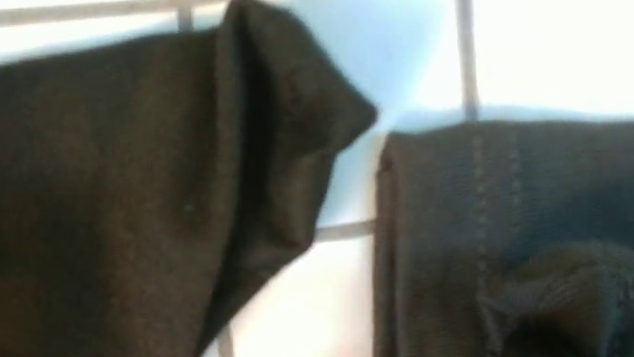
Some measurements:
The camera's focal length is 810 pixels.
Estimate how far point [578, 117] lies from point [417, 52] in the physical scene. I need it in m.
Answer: It's about 0.027 m.
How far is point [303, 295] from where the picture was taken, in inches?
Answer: Maybe 4.8 in.
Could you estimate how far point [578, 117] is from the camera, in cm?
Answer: Estimated at 12.6 cm.
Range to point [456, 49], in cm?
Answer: Somewhere near 12.3 cm.
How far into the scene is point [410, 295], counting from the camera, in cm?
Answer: Around 11.8 cm.
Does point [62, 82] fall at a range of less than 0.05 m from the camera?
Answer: No.
